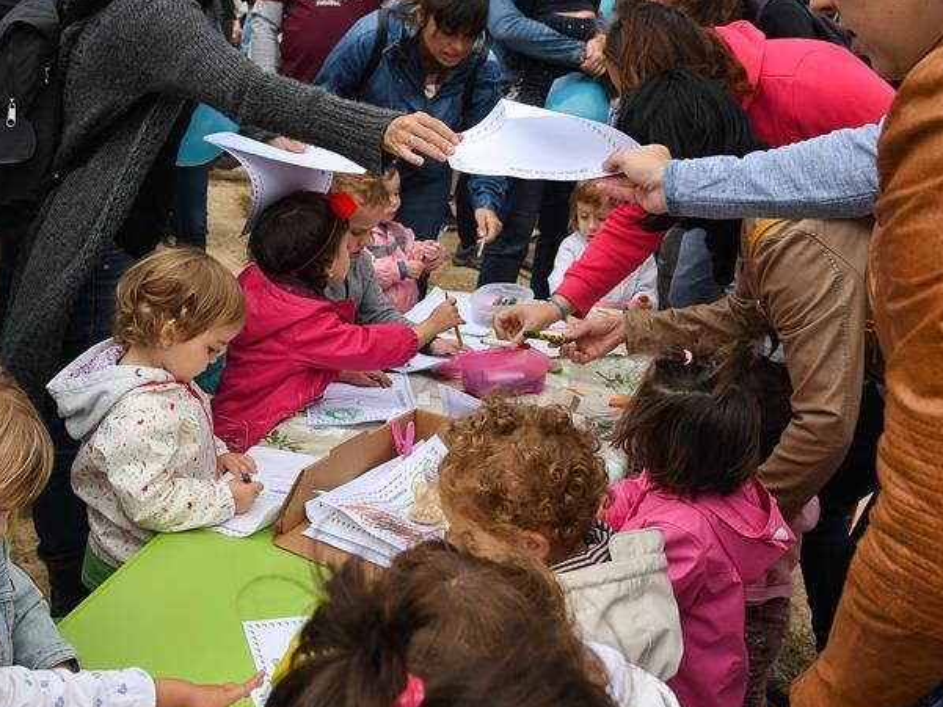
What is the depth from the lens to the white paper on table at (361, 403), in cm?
264.3
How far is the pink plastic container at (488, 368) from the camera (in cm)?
269.9
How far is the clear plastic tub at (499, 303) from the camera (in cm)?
335.5
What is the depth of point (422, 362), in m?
2.88
